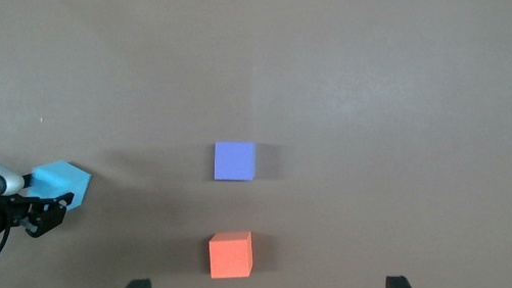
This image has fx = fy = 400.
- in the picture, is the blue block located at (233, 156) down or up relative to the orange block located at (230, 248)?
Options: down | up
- up
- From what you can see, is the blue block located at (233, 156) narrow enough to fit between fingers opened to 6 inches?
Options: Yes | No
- Yes
